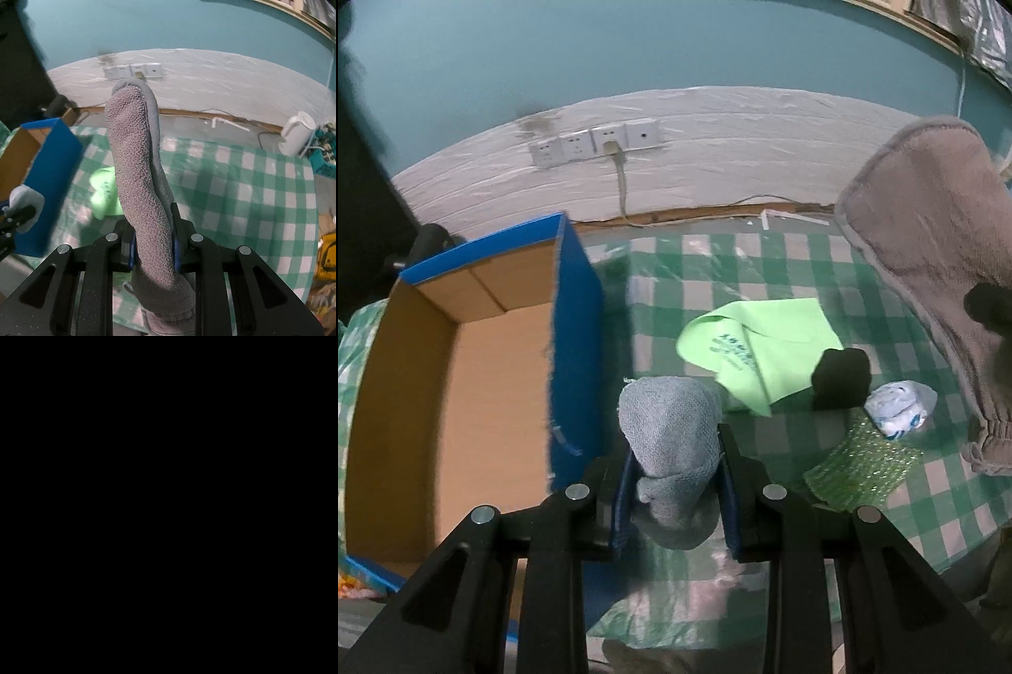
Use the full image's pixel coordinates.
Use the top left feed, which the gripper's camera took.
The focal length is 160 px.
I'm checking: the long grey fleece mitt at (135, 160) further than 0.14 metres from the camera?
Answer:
No.
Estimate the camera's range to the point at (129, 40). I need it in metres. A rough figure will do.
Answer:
0.56 metres.
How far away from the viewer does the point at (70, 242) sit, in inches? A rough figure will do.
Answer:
10 inches.
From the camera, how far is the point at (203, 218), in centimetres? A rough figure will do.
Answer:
29 centimetres.
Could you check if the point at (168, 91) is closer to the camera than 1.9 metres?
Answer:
Yes.
